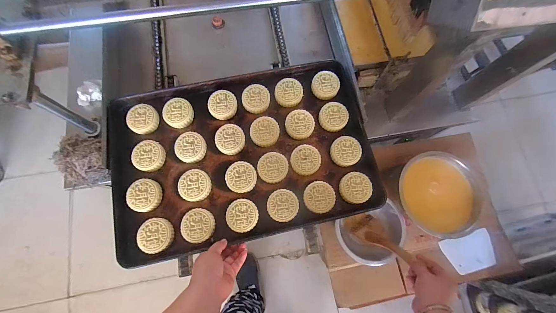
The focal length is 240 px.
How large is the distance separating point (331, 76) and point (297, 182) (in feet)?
0.945

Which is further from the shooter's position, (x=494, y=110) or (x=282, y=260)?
(x=494, y=110)

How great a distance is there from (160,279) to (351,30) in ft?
4.408

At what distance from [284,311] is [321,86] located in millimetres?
1045

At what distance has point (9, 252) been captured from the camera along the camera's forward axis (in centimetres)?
119.0

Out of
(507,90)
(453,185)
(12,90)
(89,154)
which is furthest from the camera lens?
(507,90)

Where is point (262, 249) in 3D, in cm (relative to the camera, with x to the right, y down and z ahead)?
(-7.3, 44.7, 116.8)

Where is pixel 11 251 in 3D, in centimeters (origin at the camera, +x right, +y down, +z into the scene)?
(-130.9, 46.6, 119.1)

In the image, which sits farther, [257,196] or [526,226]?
[526,226]

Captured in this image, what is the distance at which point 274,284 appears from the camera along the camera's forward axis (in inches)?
45.62

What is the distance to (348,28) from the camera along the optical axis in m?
0.662

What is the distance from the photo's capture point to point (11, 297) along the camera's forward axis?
3.674 ft

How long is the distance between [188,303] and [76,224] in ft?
3.636

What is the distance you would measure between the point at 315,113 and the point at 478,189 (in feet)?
1.655

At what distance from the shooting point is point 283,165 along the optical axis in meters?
0.566

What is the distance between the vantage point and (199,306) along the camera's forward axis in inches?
14.77

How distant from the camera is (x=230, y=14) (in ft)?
2.382

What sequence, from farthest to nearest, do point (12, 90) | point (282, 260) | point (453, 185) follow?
point (282, 260)
point (453, 185)
point (12, 90)

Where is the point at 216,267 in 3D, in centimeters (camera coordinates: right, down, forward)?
(-11.2, 20.2, 44.2)

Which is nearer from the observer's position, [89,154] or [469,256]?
[89,154]

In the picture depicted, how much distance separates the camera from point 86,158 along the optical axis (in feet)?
1.816

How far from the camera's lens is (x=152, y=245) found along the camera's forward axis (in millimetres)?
510

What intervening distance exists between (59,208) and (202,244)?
3.978 ft
